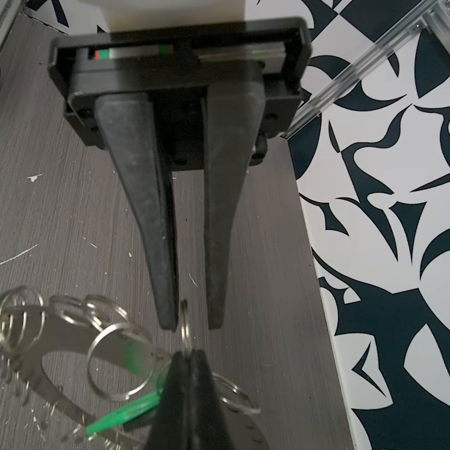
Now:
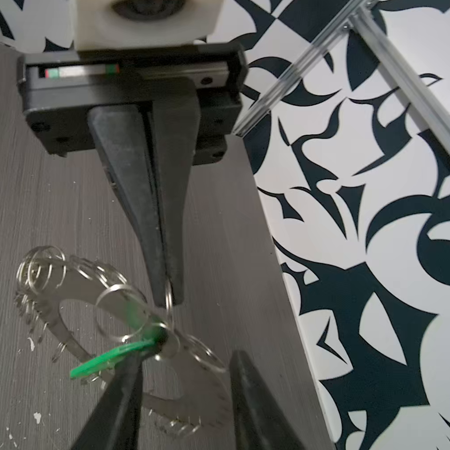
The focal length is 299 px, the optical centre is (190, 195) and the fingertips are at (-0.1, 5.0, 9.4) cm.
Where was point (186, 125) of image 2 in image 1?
[244, 116]
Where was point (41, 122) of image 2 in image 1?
[88, 108]
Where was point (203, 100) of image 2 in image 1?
[267, 87]
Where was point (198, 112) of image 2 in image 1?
[262, 100]
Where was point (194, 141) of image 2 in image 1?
[255, 135]
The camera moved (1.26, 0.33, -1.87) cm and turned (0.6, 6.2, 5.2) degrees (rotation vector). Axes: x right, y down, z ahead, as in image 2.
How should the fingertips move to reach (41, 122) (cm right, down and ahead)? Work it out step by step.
In image 1: (88, 108)
Lens distortion: small
Corrected for the turn = (88, 108) rotated by (-0.6, -6.2, -5.2) degrees = (43, 119)
Shift in y = 119 - 122 = -3 px, too small to triangulate
Depth ≈ 12.8 cm
Right of the camera ≈ -6.3 cm
Down from the camera ≈ -2.9 cm
From the fingertips = (right, down, depth) - fingertips = (-6.3, -2.9, 12.8) - (-0.1, 5.0, 9.4) = (-6.2, -7.9, 3.4) cm
Between the fingers? no
